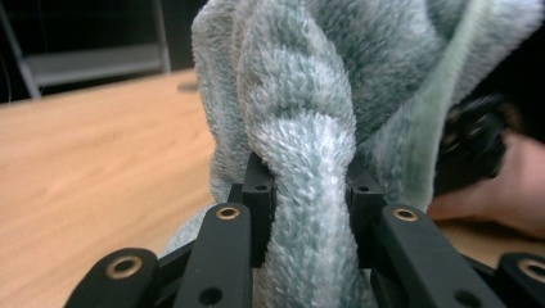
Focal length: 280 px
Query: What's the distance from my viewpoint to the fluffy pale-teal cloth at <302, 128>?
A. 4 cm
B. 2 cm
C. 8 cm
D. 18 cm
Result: C. 8 cm
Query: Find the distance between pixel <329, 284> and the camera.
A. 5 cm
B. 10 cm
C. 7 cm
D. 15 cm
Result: C. 7 cm
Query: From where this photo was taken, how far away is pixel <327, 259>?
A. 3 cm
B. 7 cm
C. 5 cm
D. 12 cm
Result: B. 7 cm
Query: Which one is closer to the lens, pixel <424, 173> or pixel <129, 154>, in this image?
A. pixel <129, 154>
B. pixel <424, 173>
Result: B. pixel <424, 173>
